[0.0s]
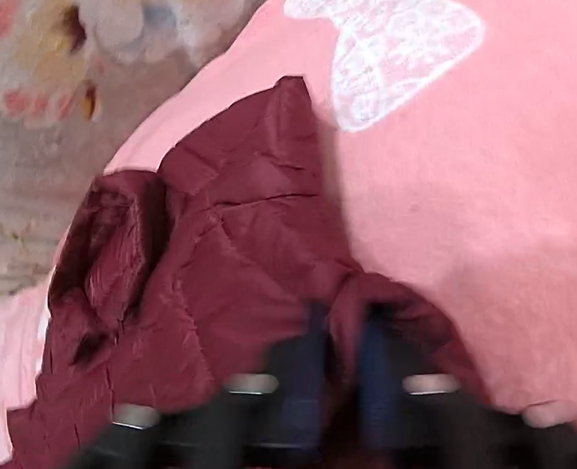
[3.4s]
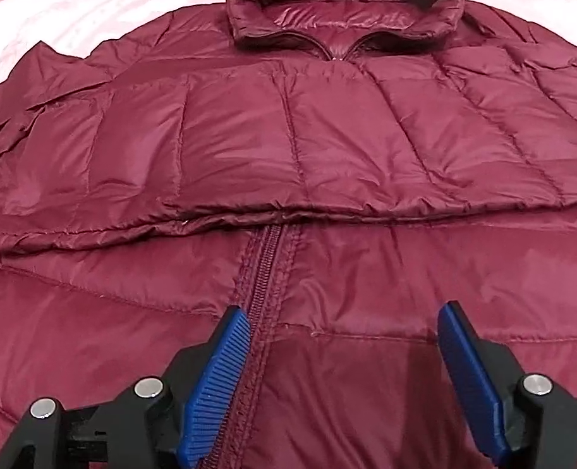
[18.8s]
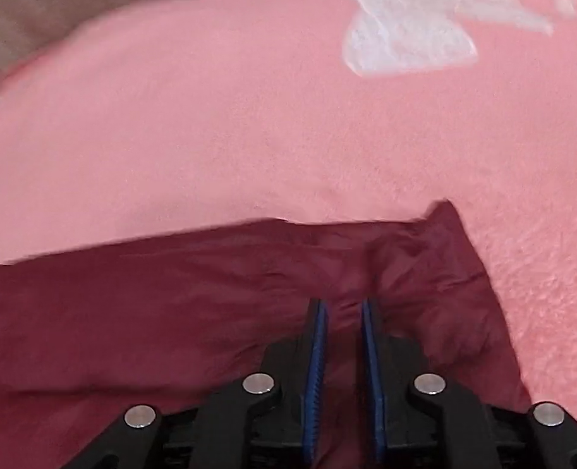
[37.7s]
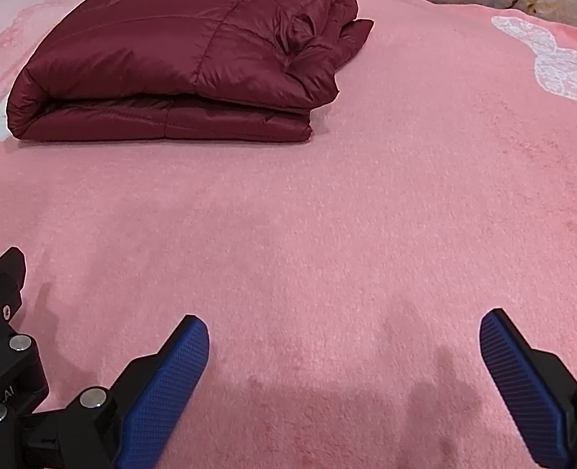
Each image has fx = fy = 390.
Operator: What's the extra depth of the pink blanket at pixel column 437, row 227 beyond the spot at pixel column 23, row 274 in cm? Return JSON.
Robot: {"estimate_cm": 5.1}
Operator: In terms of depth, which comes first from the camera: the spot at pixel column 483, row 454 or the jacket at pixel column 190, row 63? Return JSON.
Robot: {"estimate": "spot at pixel column 483, row 454"}
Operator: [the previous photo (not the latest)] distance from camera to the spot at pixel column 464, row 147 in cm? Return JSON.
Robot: {"estimate_cm": 19.6}
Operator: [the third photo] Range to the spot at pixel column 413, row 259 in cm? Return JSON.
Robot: {"estimate_cm": 14.7}
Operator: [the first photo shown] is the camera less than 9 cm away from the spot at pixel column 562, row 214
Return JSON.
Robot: {"estimate": false}
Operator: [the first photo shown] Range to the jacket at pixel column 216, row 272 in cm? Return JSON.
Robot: {"estimate_cm": 19.6}
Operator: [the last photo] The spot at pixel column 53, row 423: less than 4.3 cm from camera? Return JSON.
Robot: {"estimate": false}
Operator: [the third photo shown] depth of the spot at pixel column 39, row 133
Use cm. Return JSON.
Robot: {"estimate_cm": 32.9}
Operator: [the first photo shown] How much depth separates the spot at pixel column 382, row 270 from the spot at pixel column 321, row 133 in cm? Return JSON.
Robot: {"estimate_cm": 7.2}
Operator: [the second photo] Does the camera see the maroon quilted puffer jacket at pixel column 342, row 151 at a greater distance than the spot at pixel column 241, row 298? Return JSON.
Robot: {"estimate": true}
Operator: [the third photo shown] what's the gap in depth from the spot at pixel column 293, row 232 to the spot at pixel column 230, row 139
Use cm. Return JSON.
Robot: {"estimate_cm": 7.6}
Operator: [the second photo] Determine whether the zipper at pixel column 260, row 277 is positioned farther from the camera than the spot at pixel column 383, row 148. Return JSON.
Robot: {"estimate": false}
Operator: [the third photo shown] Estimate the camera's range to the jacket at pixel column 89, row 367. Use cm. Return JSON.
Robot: {"estimate_cm": 14.5}
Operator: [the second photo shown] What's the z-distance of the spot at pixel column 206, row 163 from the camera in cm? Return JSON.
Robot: {"estimate_cm": 19.8}
